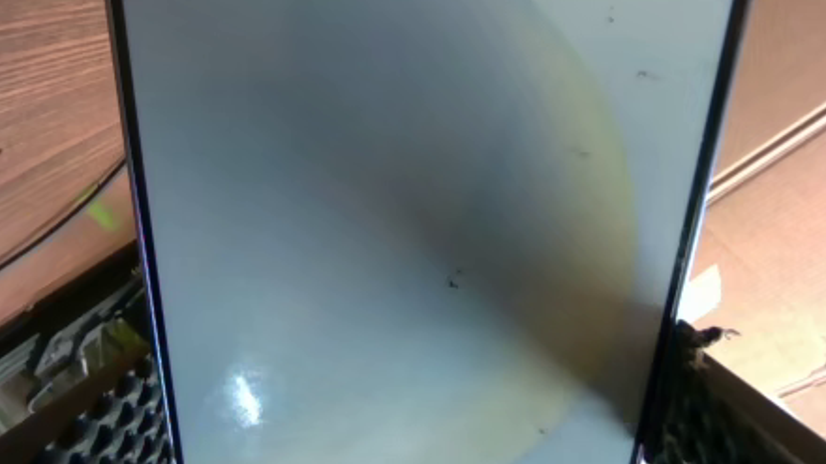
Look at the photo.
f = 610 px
The end effector points straight at the phone at (427,0) after shifting 0.6 centimeters right and 5.8 centimeters up.
